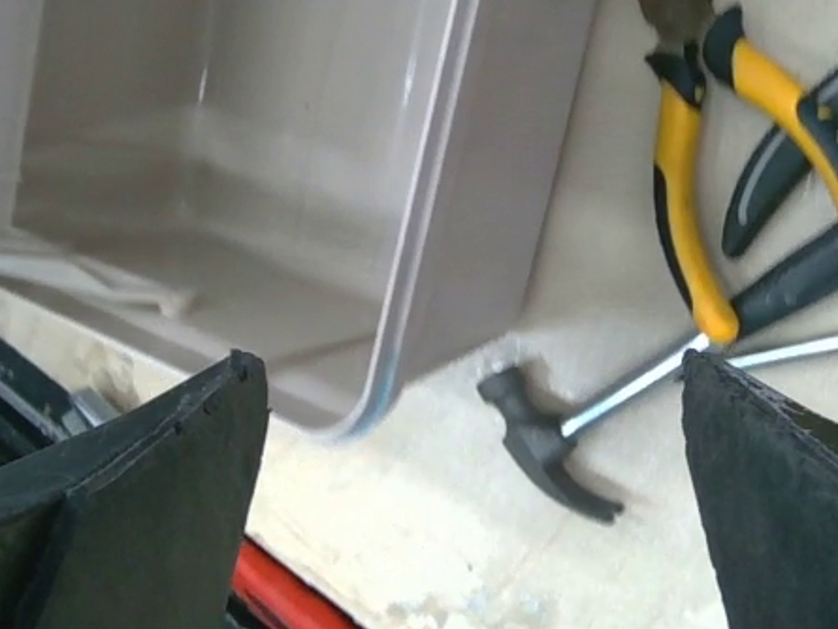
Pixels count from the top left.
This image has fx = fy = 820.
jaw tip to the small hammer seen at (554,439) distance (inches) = 5.8
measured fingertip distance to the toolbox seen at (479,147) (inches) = 3.4
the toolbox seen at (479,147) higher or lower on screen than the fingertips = higher
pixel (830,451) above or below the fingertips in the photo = below
